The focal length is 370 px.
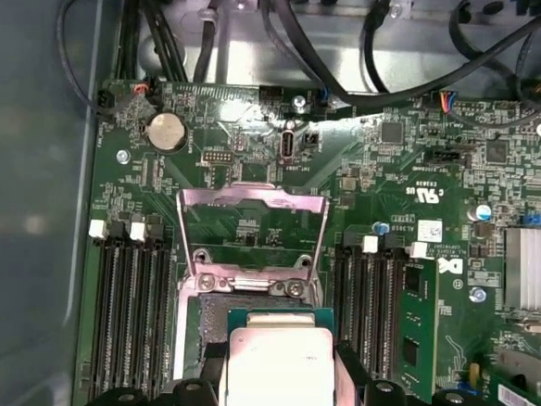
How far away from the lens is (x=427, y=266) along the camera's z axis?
172mm

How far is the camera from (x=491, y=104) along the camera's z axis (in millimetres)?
207

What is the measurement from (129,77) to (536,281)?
248 millimetres

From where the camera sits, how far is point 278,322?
15.2cm

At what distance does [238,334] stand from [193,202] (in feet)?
0.18

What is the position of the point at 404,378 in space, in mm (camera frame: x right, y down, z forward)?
(66, 86, 180)

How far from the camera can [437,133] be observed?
204 millimetres

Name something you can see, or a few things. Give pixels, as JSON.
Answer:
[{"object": "cpu cover", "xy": [280, 199]}]

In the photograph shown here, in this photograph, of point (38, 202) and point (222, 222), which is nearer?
point (38, 202)

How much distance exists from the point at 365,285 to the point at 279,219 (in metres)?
0.06

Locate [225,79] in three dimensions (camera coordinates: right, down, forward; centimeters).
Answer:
(-2.7, -7.4, 22.0)

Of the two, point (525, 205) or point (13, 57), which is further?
point (525, 205)

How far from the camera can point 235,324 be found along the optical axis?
0.15 meters

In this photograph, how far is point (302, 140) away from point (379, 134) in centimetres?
4.3

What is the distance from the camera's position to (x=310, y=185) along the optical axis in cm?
20.1

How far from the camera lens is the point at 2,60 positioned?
12.9 centimetres

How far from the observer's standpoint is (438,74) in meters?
0.22

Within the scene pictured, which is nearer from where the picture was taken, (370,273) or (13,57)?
(13,57)
